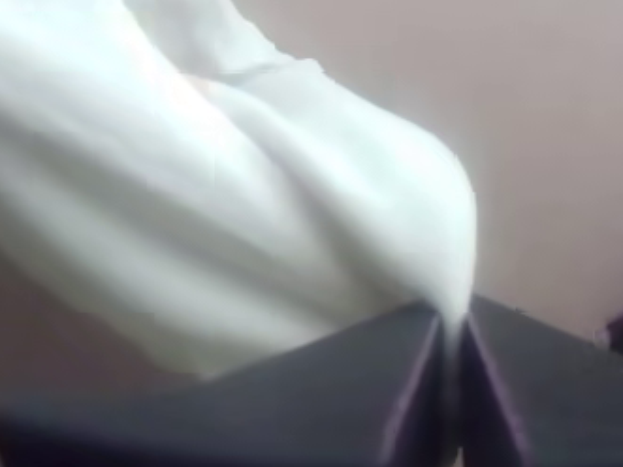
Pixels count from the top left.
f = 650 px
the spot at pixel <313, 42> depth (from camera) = 41.8cm
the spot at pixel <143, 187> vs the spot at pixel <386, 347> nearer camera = the spot at pixel <386, 347>
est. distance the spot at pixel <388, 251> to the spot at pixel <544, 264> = 23.7cm
